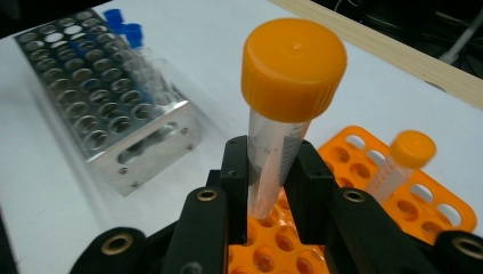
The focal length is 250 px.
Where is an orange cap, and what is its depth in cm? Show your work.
Pixel: (412, 146)
Opposite edges: (398, 162), (426, 135)
Size in the image = √((426 - 398)² + (162 - 135)²) = 39 px
Physical size ≈ 2.2 cm
Depth = focal length · physical size / size in the image = 250 · 2.2 / 39 = 14.1 cm
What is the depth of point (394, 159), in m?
0.141
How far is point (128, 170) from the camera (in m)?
0.241
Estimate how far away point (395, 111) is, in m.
0.316
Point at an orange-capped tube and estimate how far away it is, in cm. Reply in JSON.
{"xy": [294, 50], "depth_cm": 4.1}
